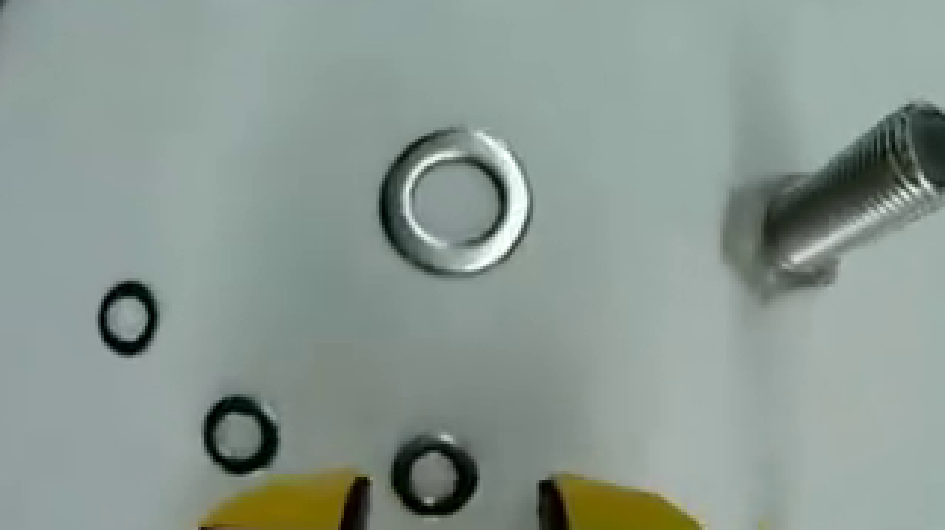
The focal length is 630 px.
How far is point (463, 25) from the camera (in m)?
0.162
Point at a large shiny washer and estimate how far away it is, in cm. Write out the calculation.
Location: (451, 149)
Edge pixels: (388, 237), (518, 172)
Size in pixels = √((518 - 388)² + (237 - 172)²) = 145 px
Actual size ≈ 3.4 cm
Depth = focal length × actual size / size in pixels = 630 × 3.4 / 145 = 14.8 cm
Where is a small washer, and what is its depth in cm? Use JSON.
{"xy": [433, 445], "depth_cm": 13.2}
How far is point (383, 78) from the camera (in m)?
0.158
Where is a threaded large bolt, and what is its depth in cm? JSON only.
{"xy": [899, 173], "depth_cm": 8.2}
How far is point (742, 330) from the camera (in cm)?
13.5
